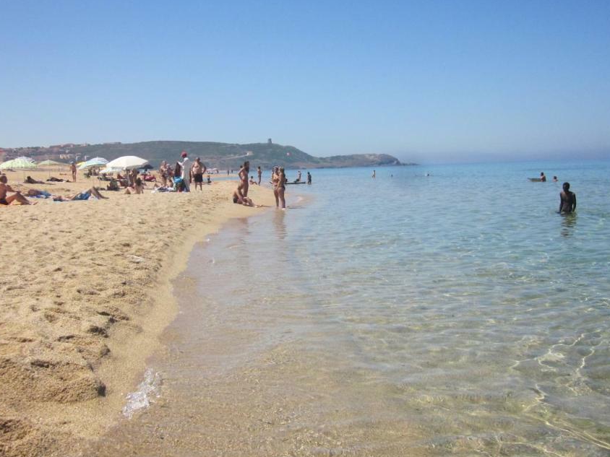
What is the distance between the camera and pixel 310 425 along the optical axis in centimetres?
343

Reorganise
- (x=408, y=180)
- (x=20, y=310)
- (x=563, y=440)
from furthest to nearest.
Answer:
1. (x=408, y=180)
2. (x=20, y=310)
3. (x=563, y=440)

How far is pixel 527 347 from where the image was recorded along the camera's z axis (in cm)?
497

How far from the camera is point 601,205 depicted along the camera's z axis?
871 inches

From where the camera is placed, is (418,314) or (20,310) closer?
(20,310)

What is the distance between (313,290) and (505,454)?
4366 mm

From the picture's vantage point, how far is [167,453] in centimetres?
303

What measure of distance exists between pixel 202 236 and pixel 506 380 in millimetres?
10091

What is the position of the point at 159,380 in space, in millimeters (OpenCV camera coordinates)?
(-1207, 1265, 4123)

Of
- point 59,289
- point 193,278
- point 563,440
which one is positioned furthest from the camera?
point 193,278

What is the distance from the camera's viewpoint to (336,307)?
6.46m

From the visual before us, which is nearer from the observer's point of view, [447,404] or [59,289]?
[447,404]

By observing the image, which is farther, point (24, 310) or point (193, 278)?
point (193, 278)

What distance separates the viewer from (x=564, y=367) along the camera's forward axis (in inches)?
176

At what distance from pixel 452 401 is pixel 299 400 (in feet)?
3.84

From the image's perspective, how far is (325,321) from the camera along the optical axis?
5.84m

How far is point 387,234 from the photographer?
1348cm

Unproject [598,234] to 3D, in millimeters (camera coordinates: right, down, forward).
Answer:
(7538, 153, 12919)

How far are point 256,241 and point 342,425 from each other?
917 cm

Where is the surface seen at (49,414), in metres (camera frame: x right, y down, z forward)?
(-1.68, 1.23, 3.27)

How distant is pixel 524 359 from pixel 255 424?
2696 mm

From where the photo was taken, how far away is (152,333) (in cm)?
531

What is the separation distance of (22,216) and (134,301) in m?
8.61
